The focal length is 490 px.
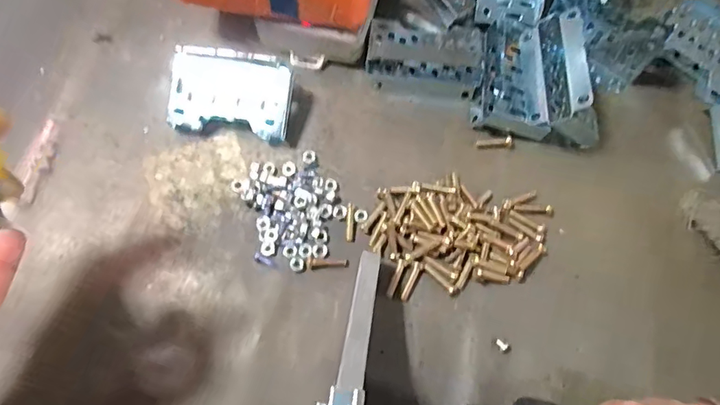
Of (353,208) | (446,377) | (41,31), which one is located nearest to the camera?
(446,377)

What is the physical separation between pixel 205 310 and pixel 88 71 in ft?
0.621

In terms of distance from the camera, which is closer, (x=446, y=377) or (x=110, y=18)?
(x=446, y=377)

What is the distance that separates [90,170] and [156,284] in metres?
0.090

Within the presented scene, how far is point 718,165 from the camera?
1.034ft

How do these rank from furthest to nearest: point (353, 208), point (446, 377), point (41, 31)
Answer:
point (41, 31) → point (353, 208) → point (446, 377)

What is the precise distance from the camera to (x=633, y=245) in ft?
0.974

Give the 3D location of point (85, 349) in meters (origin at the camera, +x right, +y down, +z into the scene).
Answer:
(-0.154, 0.082, 0.280)

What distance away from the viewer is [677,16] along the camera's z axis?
1.093 ft

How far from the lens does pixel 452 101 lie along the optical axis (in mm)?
332

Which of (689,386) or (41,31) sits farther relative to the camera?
(41,31)

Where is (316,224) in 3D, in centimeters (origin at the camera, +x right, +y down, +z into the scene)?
(-2.7, 1.4, 30.0)

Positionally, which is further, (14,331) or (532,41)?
(532,41)

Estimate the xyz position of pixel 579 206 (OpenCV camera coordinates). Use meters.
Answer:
(0.141, 0.003, 0.307)

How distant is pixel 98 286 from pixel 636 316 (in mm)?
320

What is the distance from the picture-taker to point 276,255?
0.294 meters

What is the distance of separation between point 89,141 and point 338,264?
0.600 ft

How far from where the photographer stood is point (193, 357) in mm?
277

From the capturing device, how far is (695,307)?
287 mm

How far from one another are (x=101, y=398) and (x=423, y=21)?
1.039 feet

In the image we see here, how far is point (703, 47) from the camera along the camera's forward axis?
1.087 feet

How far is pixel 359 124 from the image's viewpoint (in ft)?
1.080

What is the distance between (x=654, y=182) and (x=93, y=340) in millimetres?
356
